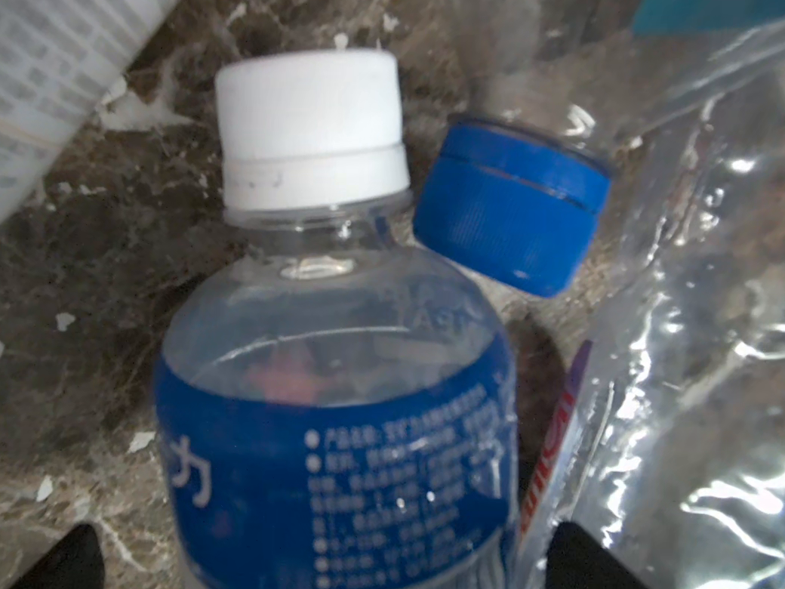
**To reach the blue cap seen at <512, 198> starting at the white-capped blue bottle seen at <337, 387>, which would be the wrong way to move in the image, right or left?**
Left.

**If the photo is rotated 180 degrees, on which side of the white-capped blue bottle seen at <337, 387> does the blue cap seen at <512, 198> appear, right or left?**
Left.

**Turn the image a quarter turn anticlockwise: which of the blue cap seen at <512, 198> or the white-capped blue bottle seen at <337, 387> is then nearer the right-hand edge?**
The white-capped blue bottle.

